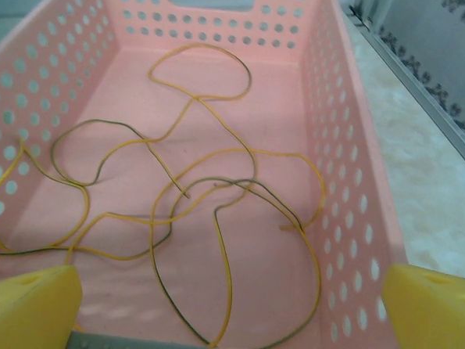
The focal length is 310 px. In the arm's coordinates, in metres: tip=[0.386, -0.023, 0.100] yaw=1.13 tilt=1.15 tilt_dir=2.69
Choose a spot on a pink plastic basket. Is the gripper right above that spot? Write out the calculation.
Pink plastic basket: pixel (73, 63)
Spot straight below the gripper: (227, 341)
Error right in the picture ~ -0.123 m
Error up in the picture ~ 0.186 m
Picture right, in the arm's axes = (cos(yaw), sin(yaw)) = (cos(1.13), sin(1.13)) = (0.427, 0.904)
Picture up, in the arm's axes = (-sin(yaw), cos(yaw)) = (-0.904, 0.427)
Move = error right * picture right + error up * picture up = -0.123 * (0.427, 0.904) + 0.186 * (-0.904, 0.427) = (-0.221, -0.032) m
New position = tip + move = (0.386, -0.023) + (-0.221, -0.032) = (0.165, -0.055) m
Length of the move = sqrt((-0.221)**2 + (-0.032)**2) = 0.223 m
Lined up (within 0.02 m)? 0.223 >= 0.02, so no
